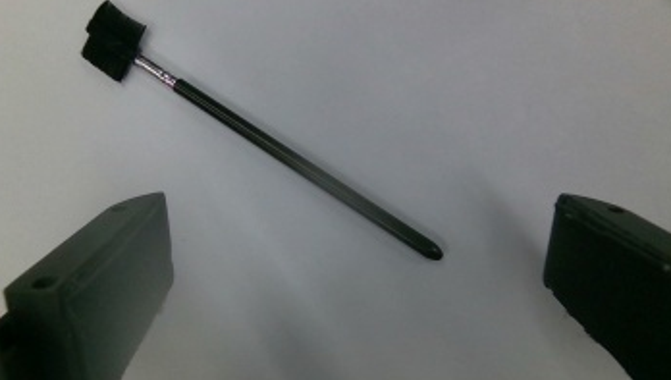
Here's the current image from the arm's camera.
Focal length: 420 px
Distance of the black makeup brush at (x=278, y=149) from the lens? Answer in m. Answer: I'd say 0.152 m.
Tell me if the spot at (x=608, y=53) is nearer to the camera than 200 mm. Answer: yes
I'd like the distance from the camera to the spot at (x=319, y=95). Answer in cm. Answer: 14.9 cm from the camera.
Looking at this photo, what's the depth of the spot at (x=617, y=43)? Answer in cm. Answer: The spot at (x=617, y=43) sits about 12.8 cm away.
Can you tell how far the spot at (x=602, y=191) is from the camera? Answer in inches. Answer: Looks like 5.2 in.
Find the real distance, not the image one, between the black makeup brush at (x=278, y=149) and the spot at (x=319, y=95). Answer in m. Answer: That's roughly 0.024 m.
